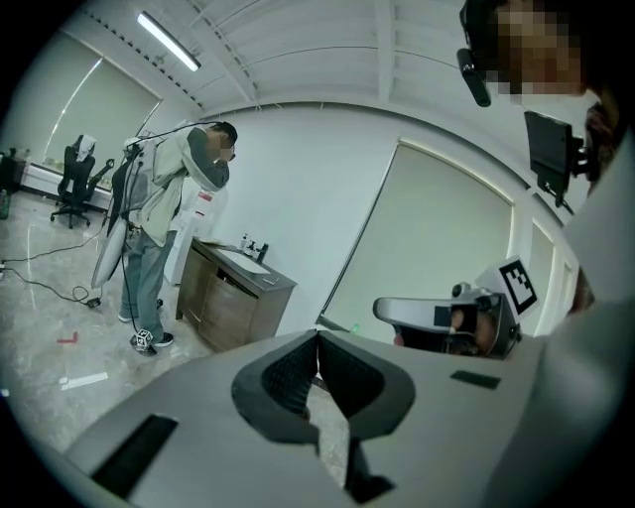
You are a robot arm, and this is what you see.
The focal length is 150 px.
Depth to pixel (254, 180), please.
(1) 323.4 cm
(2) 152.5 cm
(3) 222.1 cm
(2)
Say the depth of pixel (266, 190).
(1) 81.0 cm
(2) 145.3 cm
(2)
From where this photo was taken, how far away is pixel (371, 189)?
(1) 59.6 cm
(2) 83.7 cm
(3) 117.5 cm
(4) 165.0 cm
(3)
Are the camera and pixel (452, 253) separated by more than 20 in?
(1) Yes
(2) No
(1)
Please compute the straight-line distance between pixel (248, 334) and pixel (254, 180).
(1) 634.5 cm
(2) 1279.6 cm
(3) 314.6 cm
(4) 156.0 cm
(4)
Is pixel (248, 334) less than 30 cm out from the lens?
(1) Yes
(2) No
(2)
